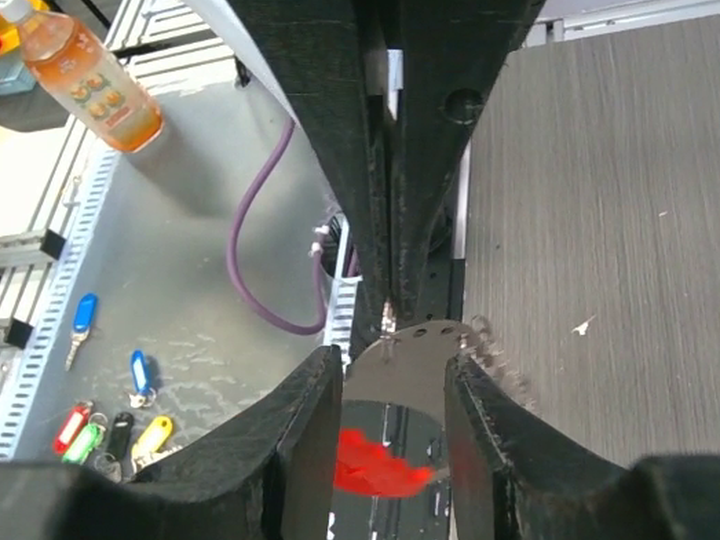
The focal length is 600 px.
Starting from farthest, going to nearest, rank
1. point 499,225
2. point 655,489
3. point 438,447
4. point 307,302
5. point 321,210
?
point 321,210, point 307,302, point 499,225, point 438,447, point 655,489

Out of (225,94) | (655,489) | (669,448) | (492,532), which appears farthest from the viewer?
(225,94)

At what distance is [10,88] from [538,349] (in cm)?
284.3

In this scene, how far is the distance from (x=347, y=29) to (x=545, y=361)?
40.6 centimetres

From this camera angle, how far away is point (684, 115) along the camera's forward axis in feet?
1.69

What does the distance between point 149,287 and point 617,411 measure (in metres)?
0.49

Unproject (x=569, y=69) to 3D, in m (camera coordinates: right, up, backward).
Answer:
(0.210, 0.201, -0.588)

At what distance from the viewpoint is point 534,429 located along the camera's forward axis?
0.09 meters

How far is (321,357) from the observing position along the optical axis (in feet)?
0.45

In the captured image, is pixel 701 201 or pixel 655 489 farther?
pixel 701 201

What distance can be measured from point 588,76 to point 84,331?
0.59 meters

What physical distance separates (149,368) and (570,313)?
0.41 meters

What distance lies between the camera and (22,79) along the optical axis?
2623 millimetres

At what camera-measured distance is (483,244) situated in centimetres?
53.5

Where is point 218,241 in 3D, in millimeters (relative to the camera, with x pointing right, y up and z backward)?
(-152, 30, -657)

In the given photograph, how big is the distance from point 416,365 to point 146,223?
595 millimetres

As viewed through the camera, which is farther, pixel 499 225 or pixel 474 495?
pixel 499 225

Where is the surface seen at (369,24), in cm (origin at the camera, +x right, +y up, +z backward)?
(0.2, 4.5, -11.0)

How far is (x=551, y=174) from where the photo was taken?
0.54m

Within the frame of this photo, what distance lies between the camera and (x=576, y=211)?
513 millimetres

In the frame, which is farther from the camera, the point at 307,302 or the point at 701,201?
the point at 307,302

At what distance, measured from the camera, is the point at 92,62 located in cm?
68.2

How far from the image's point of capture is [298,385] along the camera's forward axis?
4.61 inches
